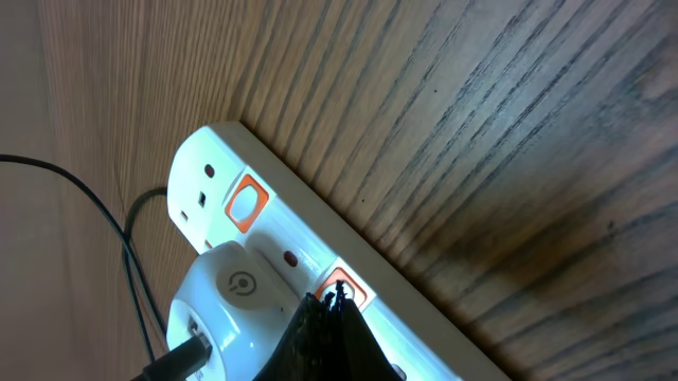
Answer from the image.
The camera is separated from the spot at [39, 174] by 15.6in.
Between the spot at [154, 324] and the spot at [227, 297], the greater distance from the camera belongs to the spot at [154, 324].
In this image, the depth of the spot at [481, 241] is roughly 4.3in.
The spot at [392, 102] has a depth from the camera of 4.5in.
